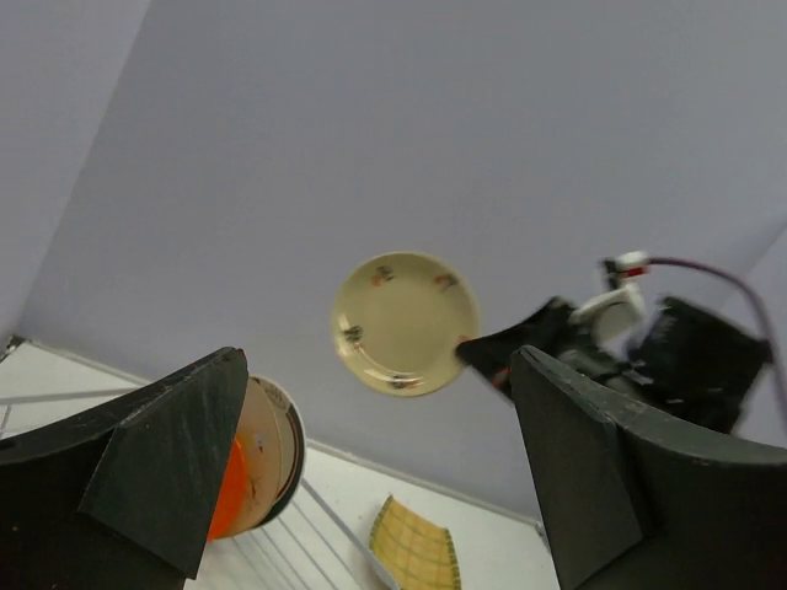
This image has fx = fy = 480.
Find the left/right offset of the tan plate at 406,310 relative to the tips of the gripper. Use a full sentence. -> To be in line with the tan plate at 406,310, the fingertips should slide 0.016 m to the right.
how much further forward from the gripper tips to the tan plate at 406,310
Use a full sentence. -> The gripper's remaining advance to be level with the tan plate at 406,310 is 0.226 m.
